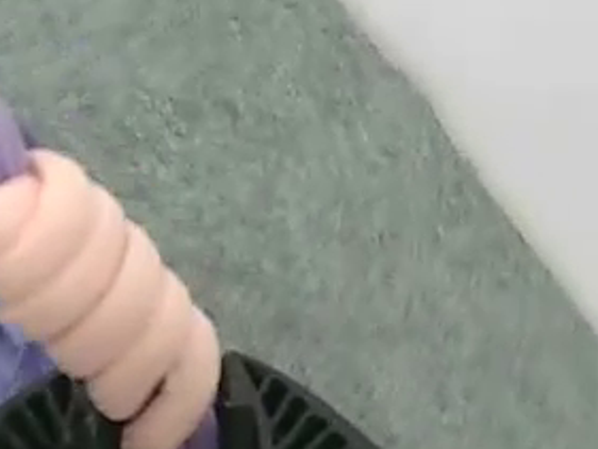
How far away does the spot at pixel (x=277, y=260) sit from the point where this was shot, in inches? 16.7
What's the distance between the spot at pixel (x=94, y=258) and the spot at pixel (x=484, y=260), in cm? 43.4
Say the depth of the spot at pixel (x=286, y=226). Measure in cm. 43.1
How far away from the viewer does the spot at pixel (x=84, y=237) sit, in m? 0.094
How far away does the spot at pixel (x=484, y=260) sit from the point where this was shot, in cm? 51.1
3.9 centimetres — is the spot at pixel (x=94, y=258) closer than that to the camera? No.
